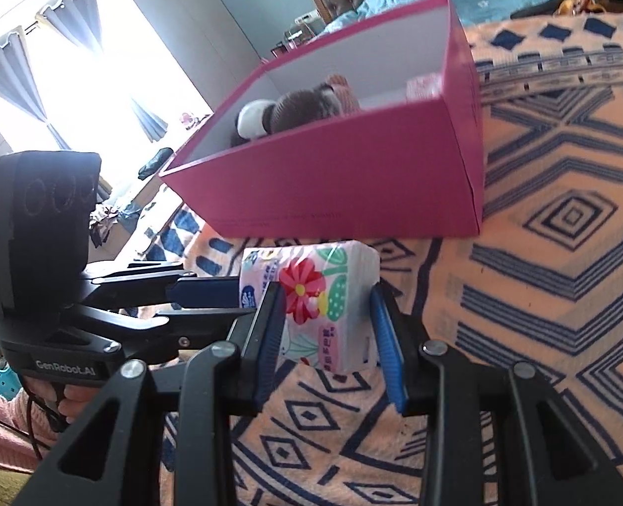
**What's the depth of pixel (130, 129) in this frame, in millimeters?**
2076 millimeters

**which is nearer, pixel (320, 246) or pixel (80, 79)**
pixel (320, 246)

**What's the additional depth of pixel (540, 129) compared with pixel (391, 423), in millimeters?**
43 millimeters

**In this picture, how far from the camera is pixel (504, 288), in millimeters?**
153 millimeters

